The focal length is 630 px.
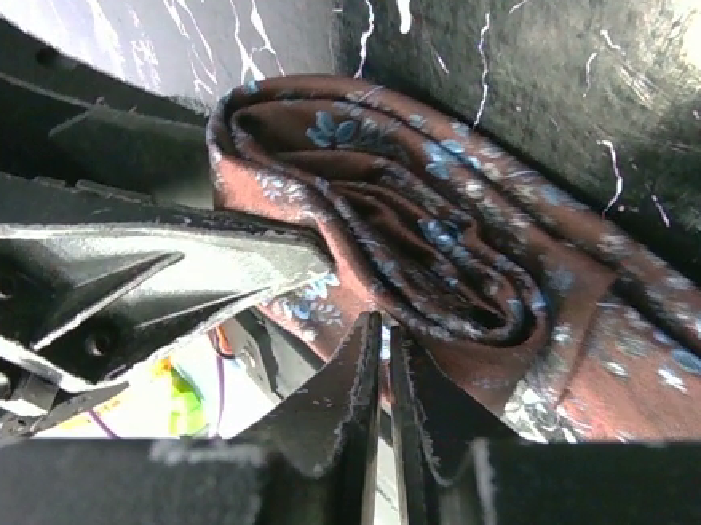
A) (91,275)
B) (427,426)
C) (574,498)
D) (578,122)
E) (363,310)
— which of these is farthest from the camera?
(91,275)

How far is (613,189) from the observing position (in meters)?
0.111

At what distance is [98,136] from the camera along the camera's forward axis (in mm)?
165

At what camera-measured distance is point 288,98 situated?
0.148 m

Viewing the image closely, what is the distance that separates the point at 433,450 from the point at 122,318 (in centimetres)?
12.4

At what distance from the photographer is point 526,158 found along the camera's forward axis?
12.5 centimetres

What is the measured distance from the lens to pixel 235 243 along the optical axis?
144 mm

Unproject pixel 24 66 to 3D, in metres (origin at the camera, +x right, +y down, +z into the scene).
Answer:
(-0.081, -0.049, 0.158)

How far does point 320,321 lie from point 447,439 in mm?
79

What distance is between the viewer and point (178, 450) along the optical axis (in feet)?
0.127

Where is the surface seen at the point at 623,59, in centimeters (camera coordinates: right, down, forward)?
(4.3, -3.2, 9.6)

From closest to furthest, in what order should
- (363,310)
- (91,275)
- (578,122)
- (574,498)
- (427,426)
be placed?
1. (574,498)
2. (427,426)
3. (578,122)
4. (363,310)
5. (91,275)

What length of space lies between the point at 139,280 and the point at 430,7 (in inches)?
3.61

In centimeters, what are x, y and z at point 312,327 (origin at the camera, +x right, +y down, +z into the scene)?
(-1.0, 1.7, 16.1)

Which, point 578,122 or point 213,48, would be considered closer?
point 578,122

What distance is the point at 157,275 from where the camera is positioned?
15.8cm

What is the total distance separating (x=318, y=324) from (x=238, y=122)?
53mm

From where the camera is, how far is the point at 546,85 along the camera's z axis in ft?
0.364

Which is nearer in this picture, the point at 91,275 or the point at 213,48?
the point at 91,275

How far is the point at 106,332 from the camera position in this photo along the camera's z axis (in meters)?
0.178

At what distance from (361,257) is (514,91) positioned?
0.045 metres

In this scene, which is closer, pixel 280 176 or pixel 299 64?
pixel 280 176
